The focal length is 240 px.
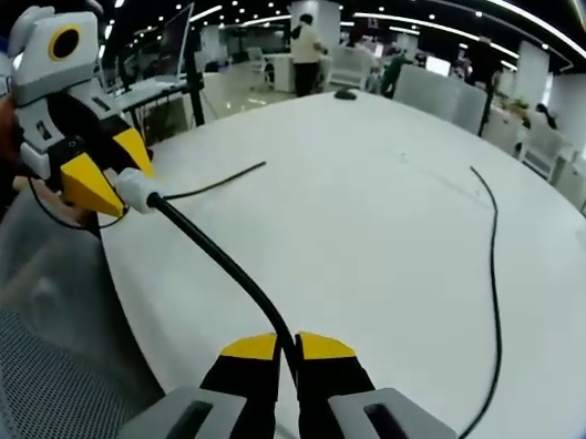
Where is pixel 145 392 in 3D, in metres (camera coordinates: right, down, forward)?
(-0.144, 0.175, 0.151)

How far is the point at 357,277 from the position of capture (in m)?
0.26

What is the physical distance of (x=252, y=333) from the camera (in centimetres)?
21.0

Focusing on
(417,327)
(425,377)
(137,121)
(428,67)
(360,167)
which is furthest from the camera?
(428,67)

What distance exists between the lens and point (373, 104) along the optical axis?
867mm

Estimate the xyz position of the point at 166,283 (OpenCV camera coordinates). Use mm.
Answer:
(-151, 77, 246)

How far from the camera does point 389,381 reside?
0.17 m

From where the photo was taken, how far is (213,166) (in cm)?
44.5

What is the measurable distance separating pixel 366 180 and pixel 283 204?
6.68 inches

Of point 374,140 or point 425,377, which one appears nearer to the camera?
point 425,377

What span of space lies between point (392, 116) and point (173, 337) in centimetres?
89.5

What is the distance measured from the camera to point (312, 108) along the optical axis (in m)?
0.76

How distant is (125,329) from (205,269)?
0.430 ft

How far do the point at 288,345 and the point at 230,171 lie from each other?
37.8 centimetres

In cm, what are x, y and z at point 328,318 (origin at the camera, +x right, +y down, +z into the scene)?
(3.7, 10.1, 22.4)

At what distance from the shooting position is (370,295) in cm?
24.3

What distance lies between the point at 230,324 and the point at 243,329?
0.01m

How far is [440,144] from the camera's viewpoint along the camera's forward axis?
0.60 metres

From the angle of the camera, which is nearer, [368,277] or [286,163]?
[368,277]

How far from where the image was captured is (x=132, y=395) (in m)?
0.14

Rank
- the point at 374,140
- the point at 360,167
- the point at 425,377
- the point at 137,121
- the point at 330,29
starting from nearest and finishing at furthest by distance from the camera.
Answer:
the point at 425,377
the point at 360,167
the point at 374,140
the point at 137,121
the point at 330,29

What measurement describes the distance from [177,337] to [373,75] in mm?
3227

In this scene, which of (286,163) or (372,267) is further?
(286,163)
